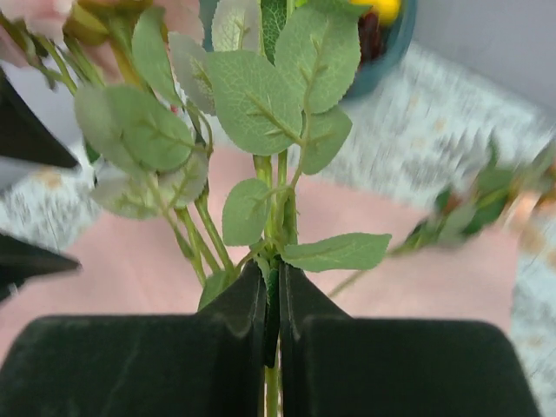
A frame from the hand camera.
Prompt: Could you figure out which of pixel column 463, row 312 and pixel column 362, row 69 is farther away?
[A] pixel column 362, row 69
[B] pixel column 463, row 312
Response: [A]

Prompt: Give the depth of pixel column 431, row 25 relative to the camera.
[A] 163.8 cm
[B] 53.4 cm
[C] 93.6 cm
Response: [B]

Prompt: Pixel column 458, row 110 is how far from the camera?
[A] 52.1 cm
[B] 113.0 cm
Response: [A]

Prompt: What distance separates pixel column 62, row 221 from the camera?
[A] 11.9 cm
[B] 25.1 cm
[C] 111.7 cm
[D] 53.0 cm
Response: [D]

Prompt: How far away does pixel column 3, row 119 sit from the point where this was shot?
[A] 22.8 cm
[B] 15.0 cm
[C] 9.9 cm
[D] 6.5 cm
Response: [A]

